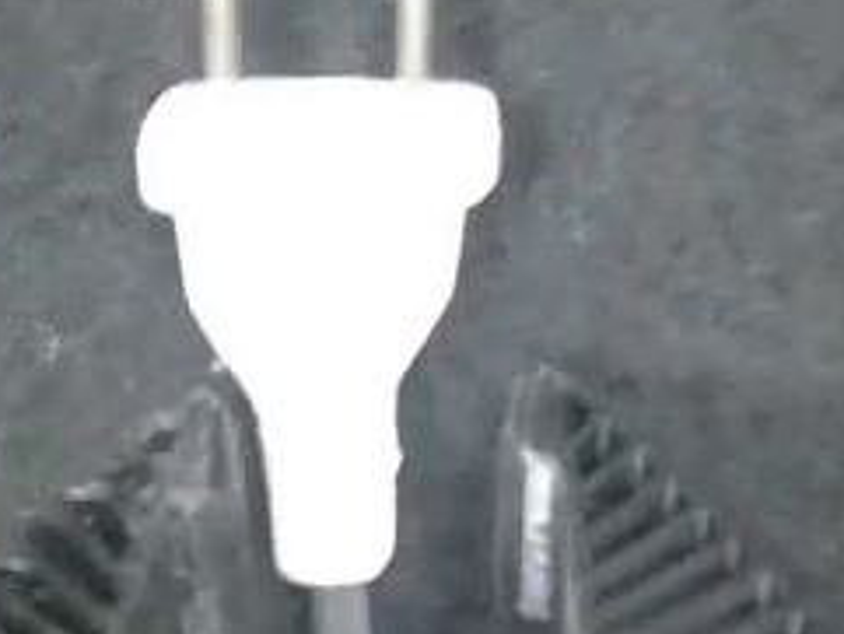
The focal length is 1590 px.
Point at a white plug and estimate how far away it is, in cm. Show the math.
Position in the image: (316, 197)
Opposite edges: (140, 184), (454, 271)
Apparent span = √((454 − 140)² + (271 − 184)²) = 326 px
Actual span ≈ 2.4 cm
Distance = focal length × actual span / apparent span = 1590 × 2.4 / 326 = 11.7 cm
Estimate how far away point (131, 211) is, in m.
0.119
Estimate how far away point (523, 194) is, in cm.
12.0
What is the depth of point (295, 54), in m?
0.115
